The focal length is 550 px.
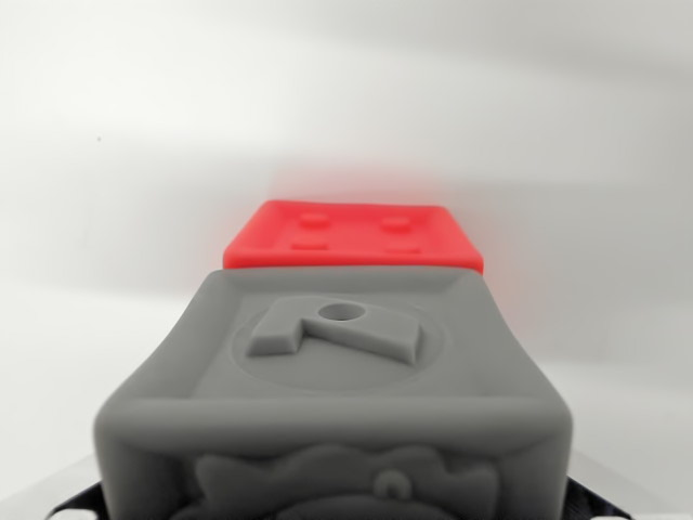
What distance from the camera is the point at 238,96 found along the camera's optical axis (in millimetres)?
153

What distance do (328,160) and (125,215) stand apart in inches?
2.47

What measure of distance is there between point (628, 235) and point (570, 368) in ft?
0.149

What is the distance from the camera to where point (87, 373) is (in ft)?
0.587

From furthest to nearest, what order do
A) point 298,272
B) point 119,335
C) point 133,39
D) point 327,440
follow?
point 119,335
point 133,39
point 298,272
point 327,440

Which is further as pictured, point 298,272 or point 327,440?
point 298,272

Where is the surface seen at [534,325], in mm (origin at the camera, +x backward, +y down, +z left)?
(-172, 20, -56)

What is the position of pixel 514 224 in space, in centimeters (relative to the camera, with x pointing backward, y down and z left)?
(-16.3, -1.1, -4.7)

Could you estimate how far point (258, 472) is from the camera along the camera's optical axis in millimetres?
68

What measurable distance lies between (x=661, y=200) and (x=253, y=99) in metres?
0.120

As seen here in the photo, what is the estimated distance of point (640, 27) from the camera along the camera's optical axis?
147mm

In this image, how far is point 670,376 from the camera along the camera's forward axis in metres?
0.176

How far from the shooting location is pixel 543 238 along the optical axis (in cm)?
16.4

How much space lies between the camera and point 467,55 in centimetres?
15.0

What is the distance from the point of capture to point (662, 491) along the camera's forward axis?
18.8cm

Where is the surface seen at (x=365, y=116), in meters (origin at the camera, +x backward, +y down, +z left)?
(-0.154, -0.041, -0.003)

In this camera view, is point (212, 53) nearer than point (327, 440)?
No

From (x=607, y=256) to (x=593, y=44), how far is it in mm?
60

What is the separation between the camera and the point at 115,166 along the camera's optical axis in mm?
159

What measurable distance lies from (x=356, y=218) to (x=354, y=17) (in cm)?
5.3

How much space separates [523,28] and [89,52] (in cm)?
11.8

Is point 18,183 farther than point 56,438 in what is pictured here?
No

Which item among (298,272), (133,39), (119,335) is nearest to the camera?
(298,272)
